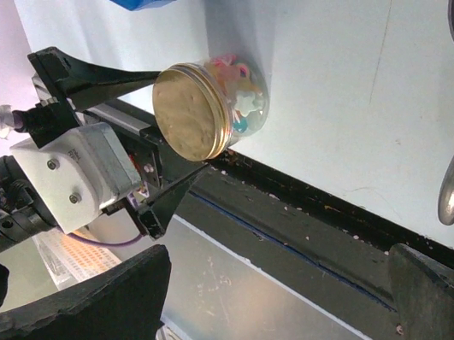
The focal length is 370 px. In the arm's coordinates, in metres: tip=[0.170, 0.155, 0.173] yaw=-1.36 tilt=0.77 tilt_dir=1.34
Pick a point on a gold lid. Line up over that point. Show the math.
Gold lid: at (189, 107)
Where the gripper would land: (438, 130)
Offset right in the image ~ -0.183 m
Offset up in the image ~ -0.003 m
Image right, in the arm's axes = (cos(yaw), sin(yaw)) = (cos(-1.36), sin(-1.36)) = (0.209, -0.978)
Image up, in the arm's axes = (-sin(yaw), cos(yaw)) = (0.978, 0.209)
Move = offset right * image right + offset up * image up = -0.183 * (0.209, -0.978) + (-0.003) * (0.978, 0.209) = (-0.041, 0.178) m
Goal = tip + move = (0.170, 0.155) + (-0.041, 0.178) = (0.129, 0.333) m
Length of the move = sqrt((-0.041)**2 + 0.178**2) = 0.183 m
Lined up before the move (within 0.02 m)? 0.183 >= 0.02, so no
